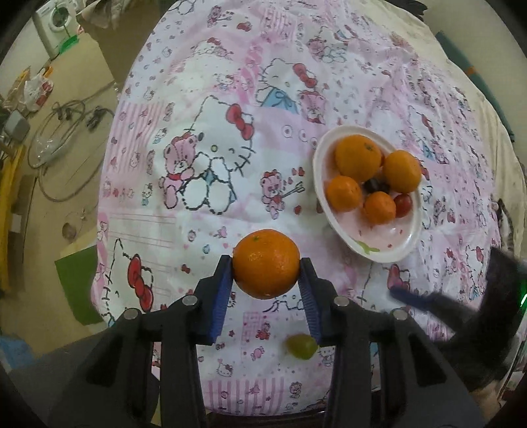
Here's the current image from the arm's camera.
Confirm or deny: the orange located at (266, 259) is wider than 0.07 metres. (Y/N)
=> N
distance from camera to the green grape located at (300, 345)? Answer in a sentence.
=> Measured from the camera, the green grape located at (300, 345) is 17.3 centimetres away.
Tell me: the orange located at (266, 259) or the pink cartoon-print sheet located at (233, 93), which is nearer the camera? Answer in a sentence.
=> Out of the orange located at (266, 259) and the pink cartoon-print sheet located at (233, 93), closest to the camera is the orange.
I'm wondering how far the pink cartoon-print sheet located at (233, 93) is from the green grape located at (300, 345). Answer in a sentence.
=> From the green grape located at (300, 345) to the pink cartoon-print sheet located at (233, 93) it is 29.9 centimetres.
